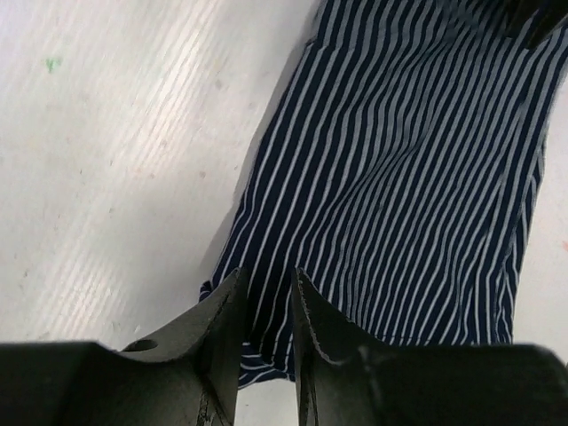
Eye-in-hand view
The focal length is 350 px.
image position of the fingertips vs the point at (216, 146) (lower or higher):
lower
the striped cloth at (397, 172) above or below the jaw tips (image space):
above
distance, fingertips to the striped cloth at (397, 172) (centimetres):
9.6
